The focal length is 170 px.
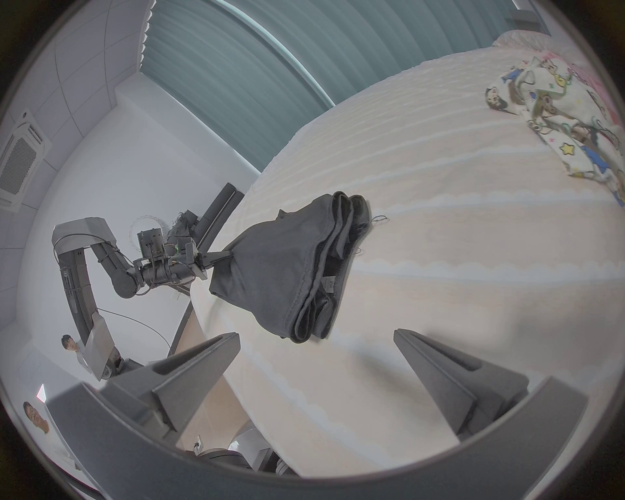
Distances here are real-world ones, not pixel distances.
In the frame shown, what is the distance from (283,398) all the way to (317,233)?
20.0cm

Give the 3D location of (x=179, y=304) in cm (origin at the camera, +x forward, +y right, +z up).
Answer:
(196.9, -189.6, -77.6)

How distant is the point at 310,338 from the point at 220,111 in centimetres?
253.6

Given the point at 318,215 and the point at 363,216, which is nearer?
the point at 363,216

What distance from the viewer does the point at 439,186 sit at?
0.159m

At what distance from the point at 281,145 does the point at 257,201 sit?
1.592 m

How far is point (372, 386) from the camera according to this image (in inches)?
4.13

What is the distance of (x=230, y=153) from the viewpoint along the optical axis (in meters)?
2.126

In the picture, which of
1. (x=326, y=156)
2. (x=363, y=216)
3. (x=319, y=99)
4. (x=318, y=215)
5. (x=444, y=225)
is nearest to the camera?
(x=444, y=225)

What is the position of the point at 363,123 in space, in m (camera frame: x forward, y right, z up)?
(0.417, 0.153, 0.376)

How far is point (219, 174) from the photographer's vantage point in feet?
6.909

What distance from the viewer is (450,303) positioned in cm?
10.4

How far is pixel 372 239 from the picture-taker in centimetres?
18.8

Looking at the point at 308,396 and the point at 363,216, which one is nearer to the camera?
the point at 308,396

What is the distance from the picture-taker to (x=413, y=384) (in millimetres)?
89

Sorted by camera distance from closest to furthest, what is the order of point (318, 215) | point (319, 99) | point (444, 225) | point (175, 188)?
point (444, 225)
point (318, 215)
point (319, 99)
point (175, 188)

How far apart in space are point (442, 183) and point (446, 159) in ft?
0.166

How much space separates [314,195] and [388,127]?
234mm

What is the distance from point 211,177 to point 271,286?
2512 mm

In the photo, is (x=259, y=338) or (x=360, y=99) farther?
(x=360, y=99)

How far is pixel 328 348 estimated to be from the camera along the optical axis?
149 mm

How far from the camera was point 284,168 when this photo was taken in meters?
0.691

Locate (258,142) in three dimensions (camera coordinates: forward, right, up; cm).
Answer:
(189.5, -68.9, 138.1)
